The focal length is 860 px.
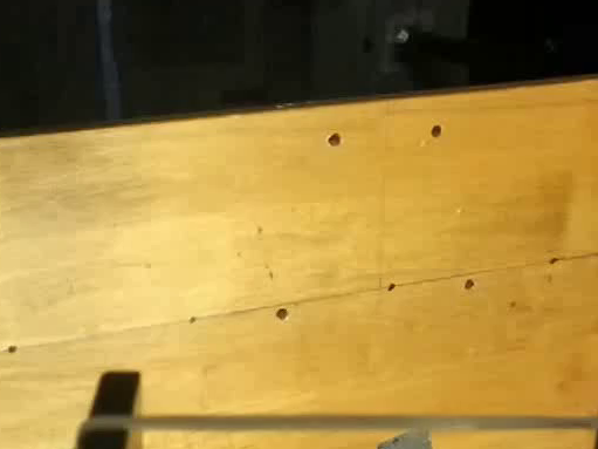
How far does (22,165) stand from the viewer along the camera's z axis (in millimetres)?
533

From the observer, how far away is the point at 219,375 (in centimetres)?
62.7

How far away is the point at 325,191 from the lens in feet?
2.042

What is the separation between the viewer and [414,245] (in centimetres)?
66.5

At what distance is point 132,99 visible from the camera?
1.123 meters

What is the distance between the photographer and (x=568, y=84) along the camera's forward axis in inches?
26.74

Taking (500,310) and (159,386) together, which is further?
(500,310)

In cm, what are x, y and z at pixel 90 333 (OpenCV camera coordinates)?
(-14.5, 7.6, 58.2)

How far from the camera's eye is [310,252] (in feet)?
2.071

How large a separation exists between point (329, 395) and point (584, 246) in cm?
24.4

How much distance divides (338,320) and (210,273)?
11.3 cm

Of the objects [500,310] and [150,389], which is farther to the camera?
[500,310]

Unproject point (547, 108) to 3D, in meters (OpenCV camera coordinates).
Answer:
(0.185, -0.086, 0.677)

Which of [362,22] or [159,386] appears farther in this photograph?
[362,22]

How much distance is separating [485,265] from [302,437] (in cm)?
19.8

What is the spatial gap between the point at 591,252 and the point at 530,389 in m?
0.125

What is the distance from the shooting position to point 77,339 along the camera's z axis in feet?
1.901

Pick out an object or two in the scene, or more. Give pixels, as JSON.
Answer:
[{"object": "pale elastic", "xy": [372, 422]}]
